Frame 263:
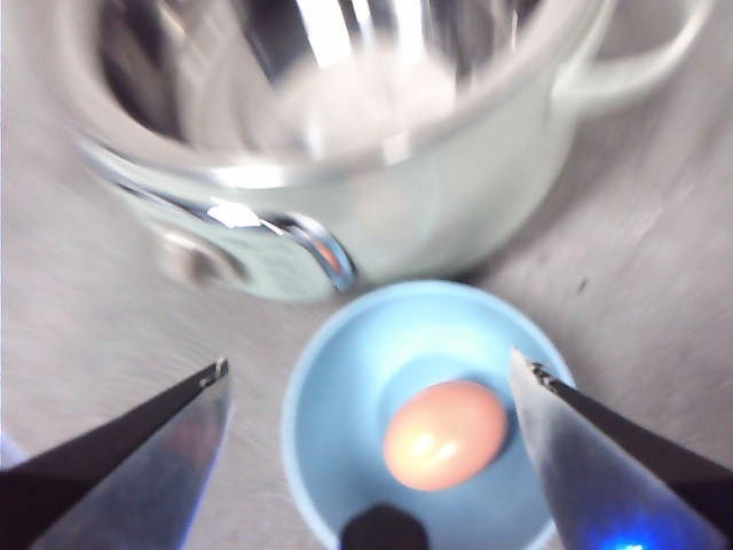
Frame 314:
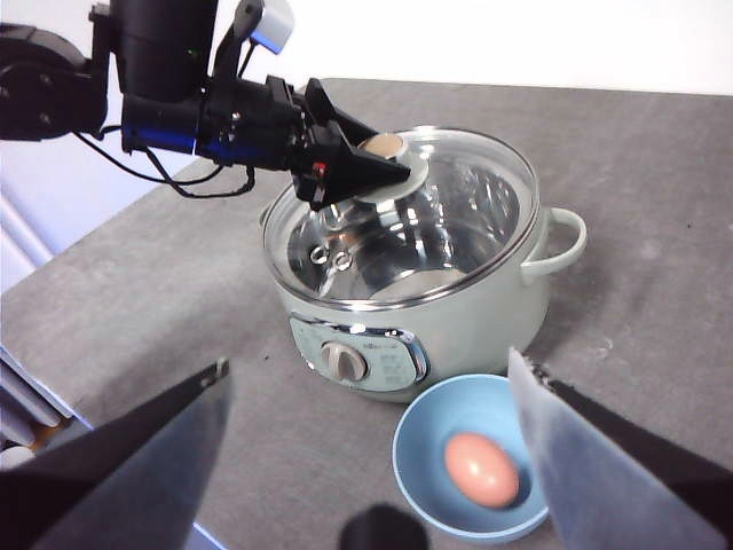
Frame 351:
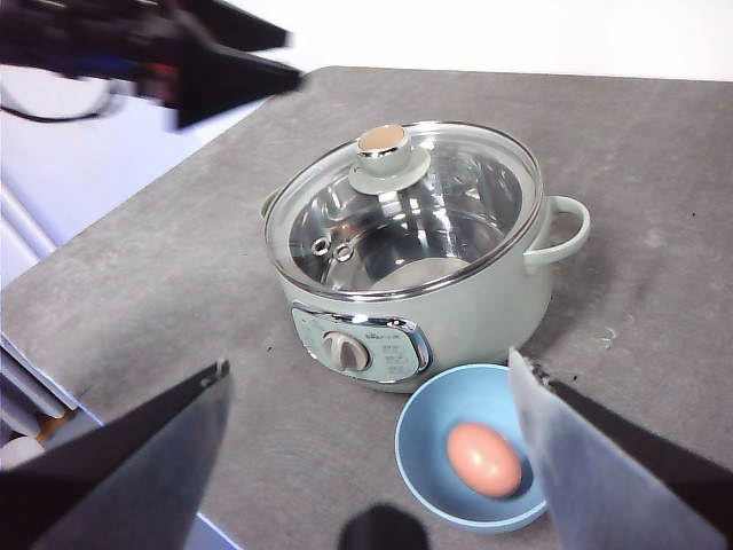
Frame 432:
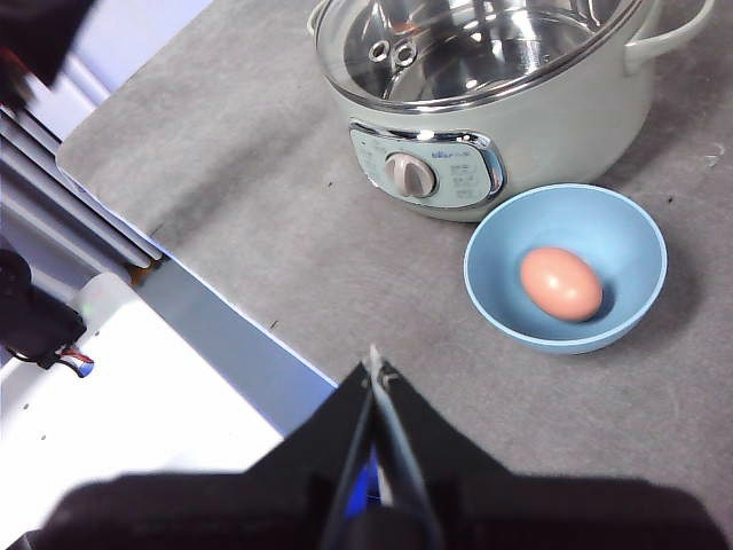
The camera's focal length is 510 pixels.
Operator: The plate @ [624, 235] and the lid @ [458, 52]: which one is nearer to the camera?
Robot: plate
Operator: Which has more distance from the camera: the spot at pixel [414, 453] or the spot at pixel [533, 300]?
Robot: spot at pixel [533, 300]
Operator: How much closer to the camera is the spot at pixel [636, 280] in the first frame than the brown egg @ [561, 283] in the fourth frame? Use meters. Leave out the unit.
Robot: 0.059
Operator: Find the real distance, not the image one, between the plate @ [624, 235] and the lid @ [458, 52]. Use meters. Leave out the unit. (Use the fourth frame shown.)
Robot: 0.229
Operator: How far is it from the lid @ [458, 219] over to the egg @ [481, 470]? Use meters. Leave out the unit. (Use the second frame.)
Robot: 0.249
